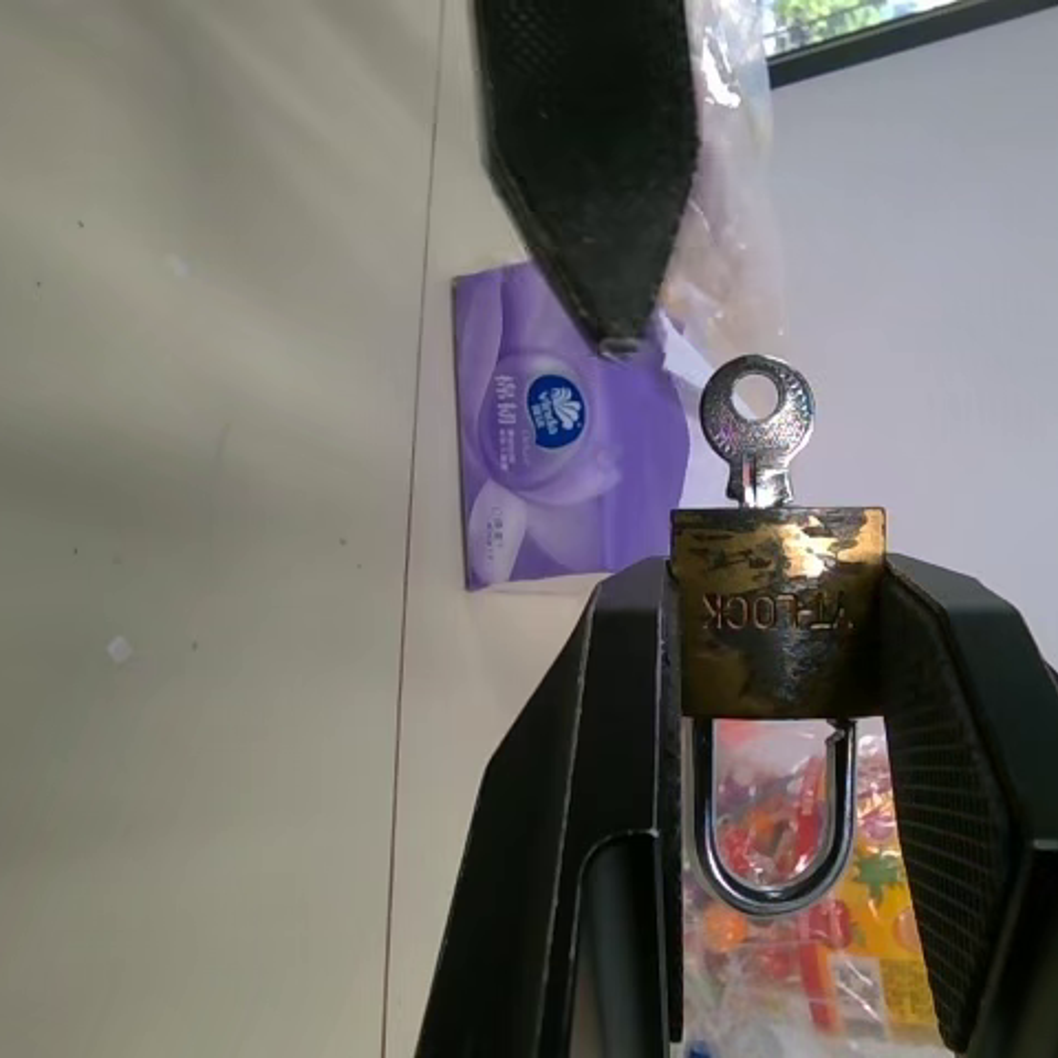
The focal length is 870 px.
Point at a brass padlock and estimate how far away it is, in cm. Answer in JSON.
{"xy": [781, 607], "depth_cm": 9.5}
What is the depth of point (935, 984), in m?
0.076
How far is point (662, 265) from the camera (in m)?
0.092
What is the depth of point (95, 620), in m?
0.189
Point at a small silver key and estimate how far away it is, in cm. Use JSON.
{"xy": [759, 424], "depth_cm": 10.0}
